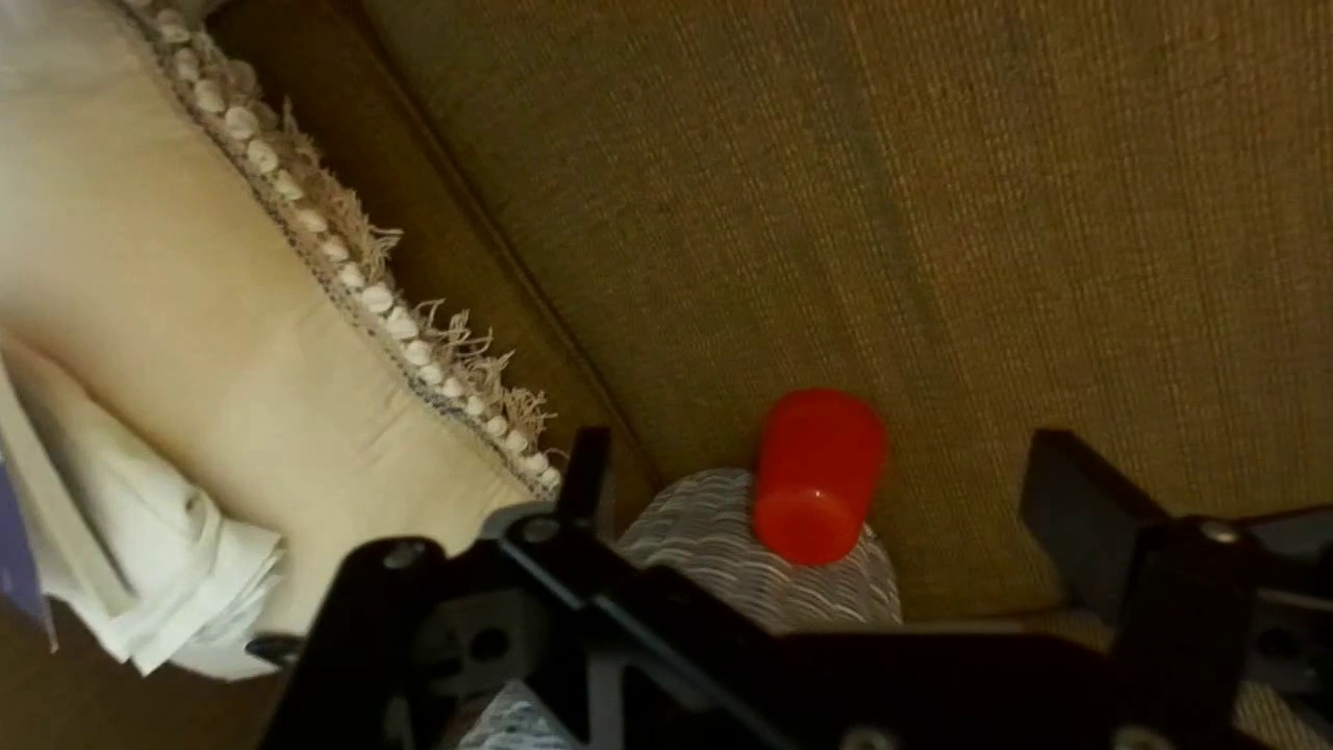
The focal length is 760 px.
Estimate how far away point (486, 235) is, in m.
0.483
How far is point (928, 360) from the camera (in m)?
0.429
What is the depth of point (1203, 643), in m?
0.085
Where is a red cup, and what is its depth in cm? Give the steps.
Pixel: (826, 444)
Edge pixels: (806, 565), (832, 390)
Apparent size = sqrt((832 - 806)**2 + (565 - 390)**2) = 177 px
Actual size ~ 10.3 cm
Distance = focal length * actual size / apparent size = 760 * 10.3 / 177 = 44.2 cm
